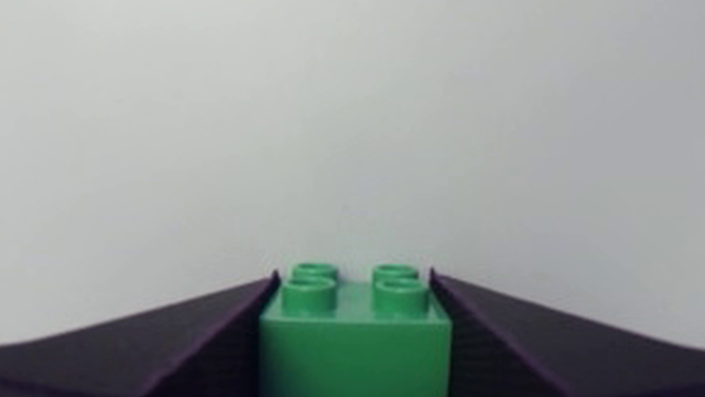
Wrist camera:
Q: Distance of point (15, 61) relative to the white table @ (325, 18)? No need to be exact. Tell me briefly.
A: Roughly 3 inches.
Q: How far is the white table @ (325, 18) from me, looking through this camera? No need to be exact. Tell me briefly.
A: Roughly 4 inches.
Q: Taking 11 inches as the threshold, is point (529, 129) beyond it from the camera?
A: no
Q: Point (572, 25) — depth? No need to be exact. Tell me briefly.
A: Roughly 4 inches from the viewpoint.
Q: Depth to point (15, 61), please. No need to be exact. Tell me briefly.
A: The camera is 4 inches from point (15, 61).
Q: Find the distance between point (163, 30) and the camera. No need to be exact. Tell me briefly.
A: Roughly 4 inches.
Q: Compute the depth of point (279, 52) in camera coordinates. No need to be exact. Tell me briefly.
A: That's 4 inches.
